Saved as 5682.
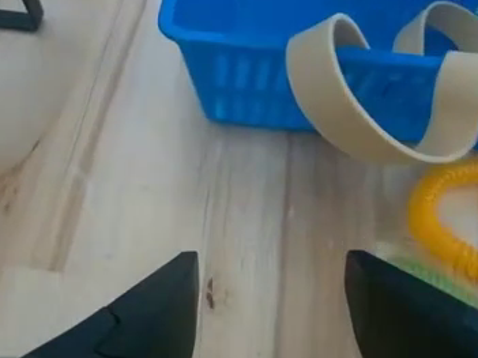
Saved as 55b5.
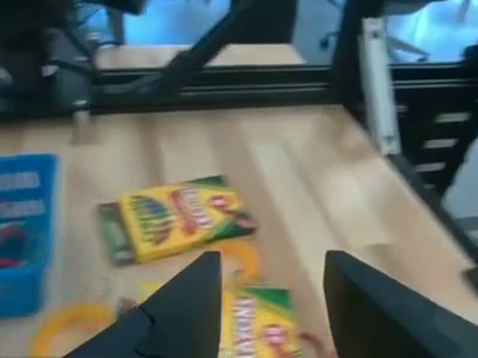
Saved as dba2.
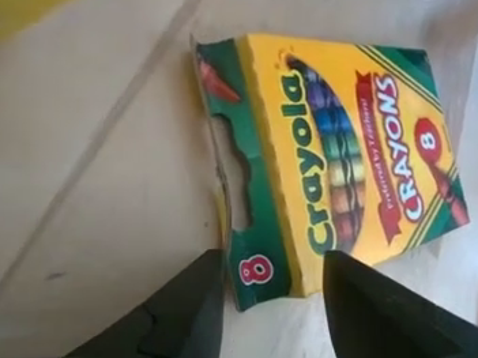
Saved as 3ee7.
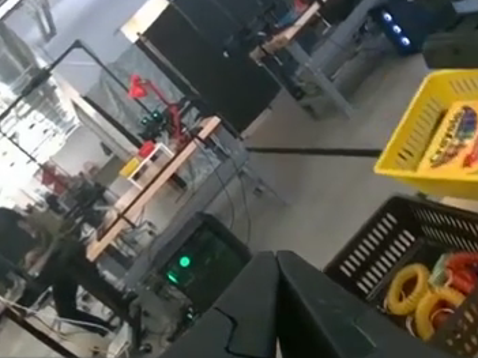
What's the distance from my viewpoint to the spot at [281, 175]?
353.6 centimetres from the camera.
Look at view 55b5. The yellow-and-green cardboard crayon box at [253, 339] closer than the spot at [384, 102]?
Yes.
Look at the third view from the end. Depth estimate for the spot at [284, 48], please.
67.5 centimetres or so.
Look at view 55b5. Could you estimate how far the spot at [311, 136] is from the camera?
The depth is 49.1 centimetres.
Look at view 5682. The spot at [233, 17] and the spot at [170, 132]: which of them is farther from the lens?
I think the spot at [233, 17].
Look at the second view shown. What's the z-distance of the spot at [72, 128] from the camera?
About 45.8 centimetres.
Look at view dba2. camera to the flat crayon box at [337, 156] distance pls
I'd say 12.3 centimetres.
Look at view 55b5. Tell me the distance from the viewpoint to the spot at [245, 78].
Roughly 55.3 centimetres.
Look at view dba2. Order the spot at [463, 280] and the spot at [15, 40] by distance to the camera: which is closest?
I'd say the spot at [15, 40].
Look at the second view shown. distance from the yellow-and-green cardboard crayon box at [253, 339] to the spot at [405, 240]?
roughly 18.4 centimetres
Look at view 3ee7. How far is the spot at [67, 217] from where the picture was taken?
Looks like 314.4 centimetres.
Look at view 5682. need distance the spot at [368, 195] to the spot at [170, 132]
Somewhere around 8.6 centimetres.
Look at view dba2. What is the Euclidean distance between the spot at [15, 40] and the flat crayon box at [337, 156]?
Around 8.3 centimetres.
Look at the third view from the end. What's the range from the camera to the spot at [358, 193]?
About 41.9 centimetres.
